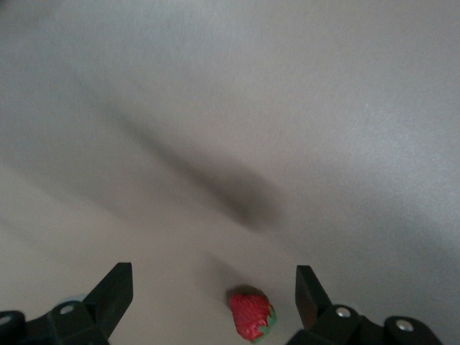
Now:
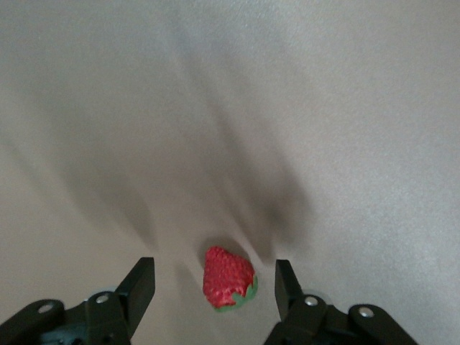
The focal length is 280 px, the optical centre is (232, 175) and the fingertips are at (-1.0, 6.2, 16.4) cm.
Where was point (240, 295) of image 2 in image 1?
[264, 326]
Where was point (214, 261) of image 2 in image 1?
[237, 307]
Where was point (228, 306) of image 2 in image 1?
[259, 337]
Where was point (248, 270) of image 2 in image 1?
[263, 304]
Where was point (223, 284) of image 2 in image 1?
[249, 323]
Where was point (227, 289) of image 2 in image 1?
[253, 326]
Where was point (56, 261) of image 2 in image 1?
out of view
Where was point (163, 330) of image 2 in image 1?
out of view
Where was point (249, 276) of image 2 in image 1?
[265, 308]
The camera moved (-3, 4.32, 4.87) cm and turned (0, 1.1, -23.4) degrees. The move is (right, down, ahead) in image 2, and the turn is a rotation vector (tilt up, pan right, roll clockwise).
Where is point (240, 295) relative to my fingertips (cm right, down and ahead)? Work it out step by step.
Match in image 1: (264, 326)
Lens distortion: small
With the camera's turn undone = (264, 326) rotated by (0, -1.1, 23.4) degrees = (196, 325)
Shift in x = 196 − 240 = -44 px
Pixels from centre = 196 − 232 = -36 px
Depth = (focal length × move right − pixels from centre × move ahead) ÷ shift = (280 × (-3) − (-36) × 4.87) ÷ (-44) = (-840 − (-175.32)) ÷ (-44) = -664.68 ÷ (-44) = 15.1 cm
Right of the camera = (x − centre x) × depth ÷ focal length = (240 − 232) × 15.1 ÷ 280 = 0.4 cm
Down from the camera = (y − centre y) × depth ÷ focal length = (295 − 175) × 15.1 ÷ 280 = 6.5 cm
From the fingertips = (right, down, depth) − fingertips = (0.4, 6.5, 15.1) − (-1.0, 6.2, 16.4) = (1.4, 0.3, -1.3) cm
If I closed now, would that point be between the fingertips? yes
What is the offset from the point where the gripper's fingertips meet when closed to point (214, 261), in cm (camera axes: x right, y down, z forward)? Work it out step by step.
Match in image 1: (237, 307)
Lens distortion: small
With the camera's turn undone = (237, 307) rotated by (0, -1.1, 23.4) degrees = (179, 297)
Shift in y = 297 − 261 = 36 px
Pixels from centre = 297 − 175 = 122 px
Depth = (focal length × move down − pixels from centre × move ahead) ÷ shift = (280 × 4.32 − 122 × 4.87) ÷ 36 = (1209.6 − 594.14) ÷ 36 = 615.46 ÷ 36 = 17.1 cm
Right of the camera = (x − centre x) × depth ÷ focal length = (214 − 232) × 17.1 ÷ 280 = -1.1 cm
Down from the camera = (y − centre y) × depth ÷ focal length = (261 − 175) × 17.1 ÷ 280 = 5.3 cm
From the fingertips = (right, down, depth) − fingertips = (-1.1, 5.3, 17.1) − (-1.0, 6.2, 16.4) = (-0.1, -0.9, 0.7) cm
If I closed now, would that point be between the fingertips? maybe
